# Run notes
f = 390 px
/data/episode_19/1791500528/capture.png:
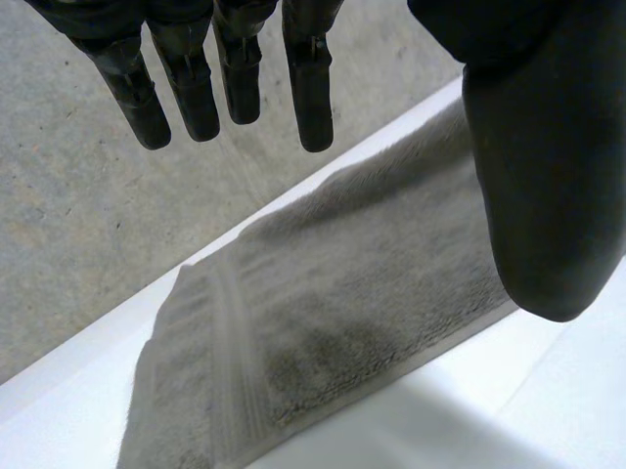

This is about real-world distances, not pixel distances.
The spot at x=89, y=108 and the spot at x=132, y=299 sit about 27.7cm from each other.
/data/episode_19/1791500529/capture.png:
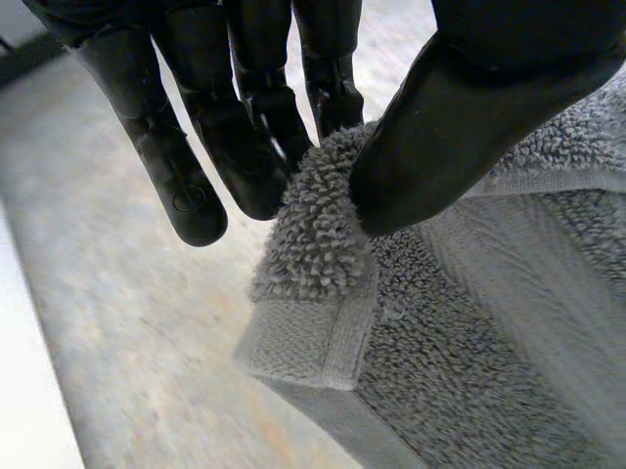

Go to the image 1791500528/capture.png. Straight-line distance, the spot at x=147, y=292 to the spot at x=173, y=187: 16.4cm.
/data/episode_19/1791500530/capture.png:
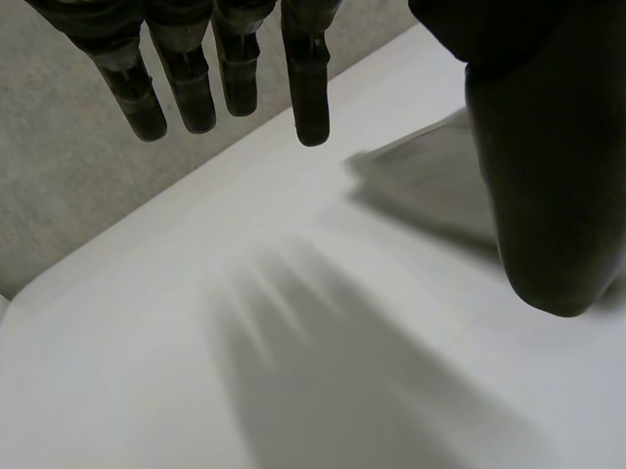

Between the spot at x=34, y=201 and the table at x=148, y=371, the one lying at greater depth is the spot at x=34, y=201.
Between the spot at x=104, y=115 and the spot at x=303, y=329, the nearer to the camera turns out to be the spot at x=303, y=329.
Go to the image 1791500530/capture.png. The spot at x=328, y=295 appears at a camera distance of 26.4cm.
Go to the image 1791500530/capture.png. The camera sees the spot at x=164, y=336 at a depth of 30.8cm.
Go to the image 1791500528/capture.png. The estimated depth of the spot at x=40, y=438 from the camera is 34.1cm.
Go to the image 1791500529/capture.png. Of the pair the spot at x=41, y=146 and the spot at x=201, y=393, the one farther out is the spot at x=41, y=146.
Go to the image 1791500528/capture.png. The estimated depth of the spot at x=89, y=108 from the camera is 53.1cm.
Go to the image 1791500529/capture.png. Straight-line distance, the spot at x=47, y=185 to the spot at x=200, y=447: 62.5cm.
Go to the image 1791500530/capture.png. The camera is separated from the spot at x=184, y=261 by 39.8cm.
